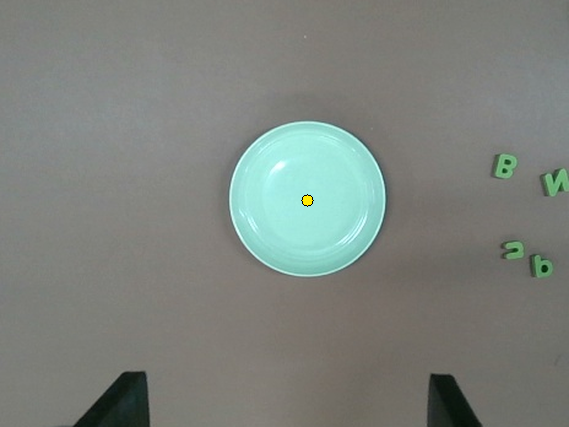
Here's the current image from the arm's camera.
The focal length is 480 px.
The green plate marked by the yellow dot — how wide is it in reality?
20.1 cm
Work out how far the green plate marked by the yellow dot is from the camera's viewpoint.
63.1 cm
